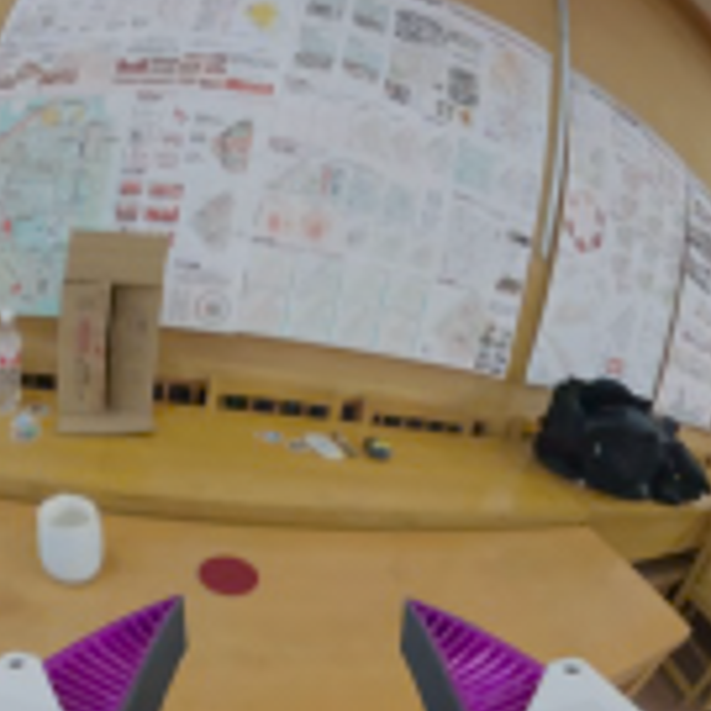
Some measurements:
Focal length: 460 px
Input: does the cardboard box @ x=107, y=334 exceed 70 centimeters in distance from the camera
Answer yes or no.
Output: yes
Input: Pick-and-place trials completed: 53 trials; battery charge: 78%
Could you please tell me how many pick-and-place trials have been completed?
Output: 53 trials
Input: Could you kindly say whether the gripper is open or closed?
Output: The gripper is open.
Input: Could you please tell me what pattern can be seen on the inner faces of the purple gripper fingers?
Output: Parallel ridges
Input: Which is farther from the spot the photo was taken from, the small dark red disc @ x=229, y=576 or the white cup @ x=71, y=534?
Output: small dark red disc
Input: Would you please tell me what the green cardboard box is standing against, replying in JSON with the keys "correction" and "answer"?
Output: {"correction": "The cardboard box is brown, not green.", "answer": "It stands in front of the wall covered with printed sheets."}
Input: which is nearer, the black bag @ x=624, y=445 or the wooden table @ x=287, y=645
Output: wooden table
